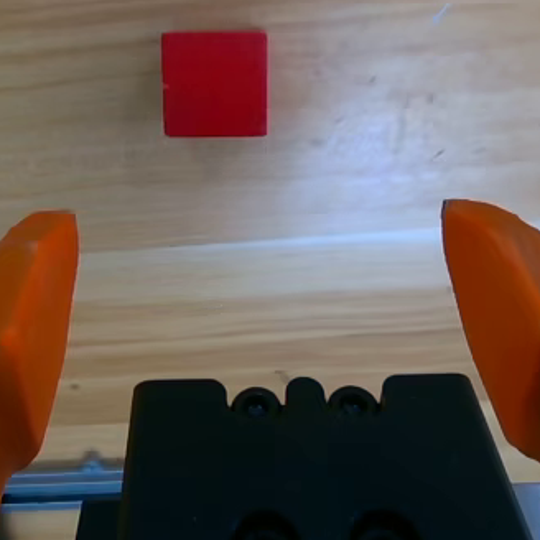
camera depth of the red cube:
24.5cm
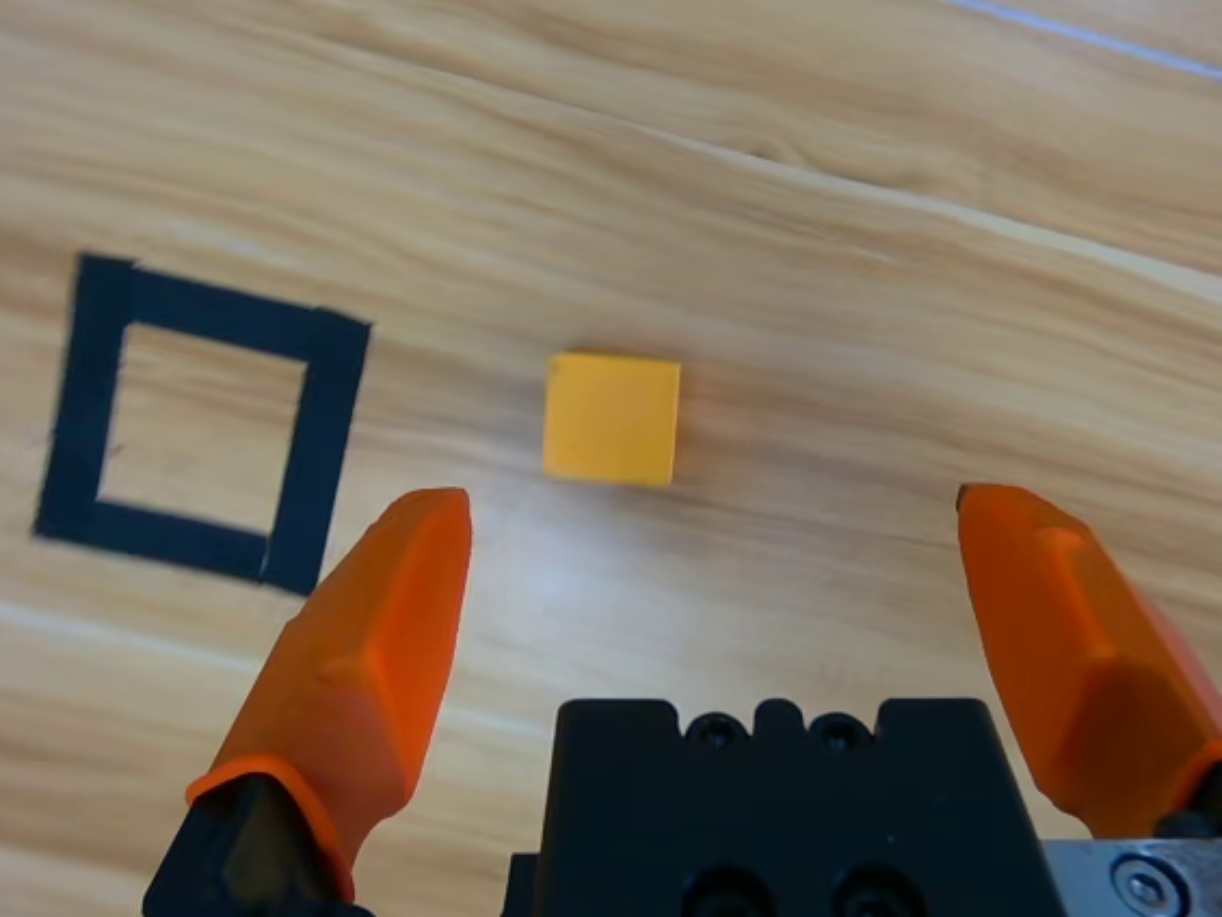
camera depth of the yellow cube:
26.1cm
